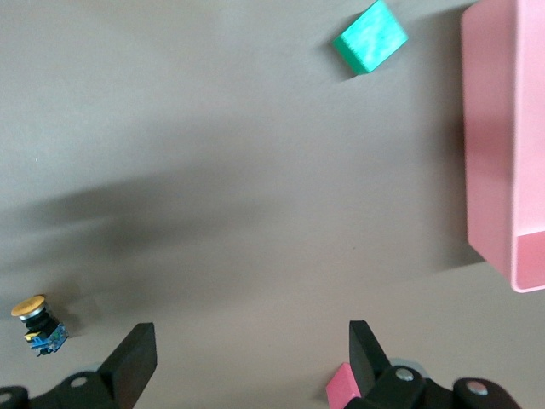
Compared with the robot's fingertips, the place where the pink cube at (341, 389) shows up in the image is lower.
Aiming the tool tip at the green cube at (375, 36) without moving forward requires 4.5 inches right and 8.2 inches up.
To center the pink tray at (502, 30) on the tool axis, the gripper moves 8.8 inches right and 8.1 inches up.
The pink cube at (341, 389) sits 16.3 inches from the gripper's fingertips.
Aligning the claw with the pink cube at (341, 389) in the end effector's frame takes 4.6 inches right and 10.1 inches down.
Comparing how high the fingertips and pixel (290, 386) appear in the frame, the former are higher.
